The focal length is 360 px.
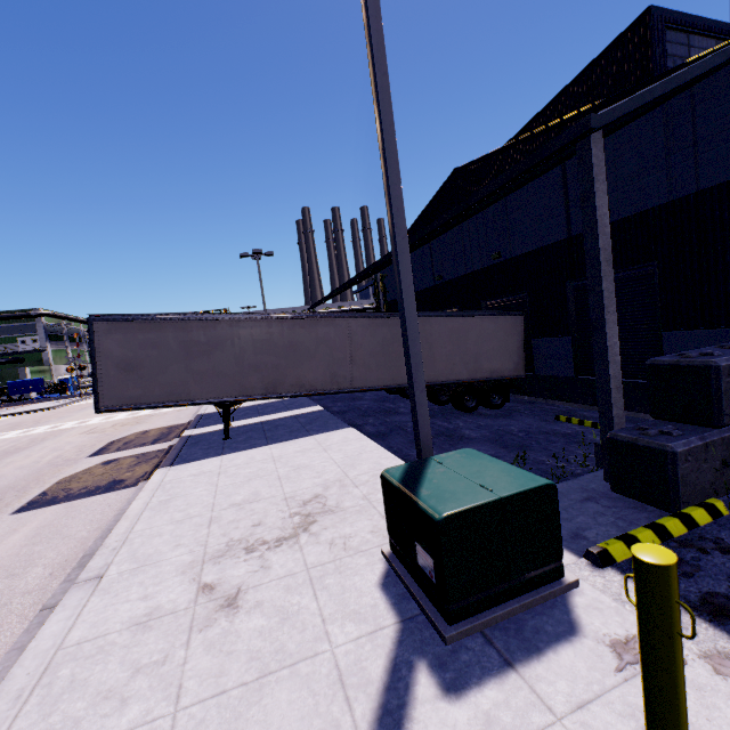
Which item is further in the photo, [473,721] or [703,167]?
[703,167]

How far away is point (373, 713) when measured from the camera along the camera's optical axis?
262 centimetres

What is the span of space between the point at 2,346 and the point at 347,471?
81305 millimetres

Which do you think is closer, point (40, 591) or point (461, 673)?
point (461, 673)

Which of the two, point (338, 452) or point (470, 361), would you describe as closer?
point (338, 452)

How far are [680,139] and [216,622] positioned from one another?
14.0 m

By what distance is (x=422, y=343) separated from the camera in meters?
13.8

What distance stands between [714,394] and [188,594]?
7345mm

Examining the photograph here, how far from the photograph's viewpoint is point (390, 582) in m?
3.98

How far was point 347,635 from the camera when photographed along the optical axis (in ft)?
10.9

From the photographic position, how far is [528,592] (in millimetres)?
3449

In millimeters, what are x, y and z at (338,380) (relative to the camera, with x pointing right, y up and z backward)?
(-937, -538, -12758)

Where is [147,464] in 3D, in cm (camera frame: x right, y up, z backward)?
(-654, -300, -1098)

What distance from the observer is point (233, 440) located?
1148 centimetres

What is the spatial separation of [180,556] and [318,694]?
10.4 feet

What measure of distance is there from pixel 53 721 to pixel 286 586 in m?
2.03

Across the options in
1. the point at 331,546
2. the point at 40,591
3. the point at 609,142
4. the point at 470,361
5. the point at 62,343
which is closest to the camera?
the point at 331,546

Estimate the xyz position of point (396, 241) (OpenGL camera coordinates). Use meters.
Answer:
(0.40, 1.58, -4.66)

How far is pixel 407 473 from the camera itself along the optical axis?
4.13 meters

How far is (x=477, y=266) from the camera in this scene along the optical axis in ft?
58.2

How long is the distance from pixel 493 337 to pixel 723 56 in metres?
9.56

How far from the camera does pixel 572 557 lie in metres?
4.36

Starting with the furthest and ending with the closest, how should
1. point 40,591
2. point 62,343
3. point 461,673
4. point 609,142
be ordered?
point 62,343
point 609,142
point 40,591
point 461,673
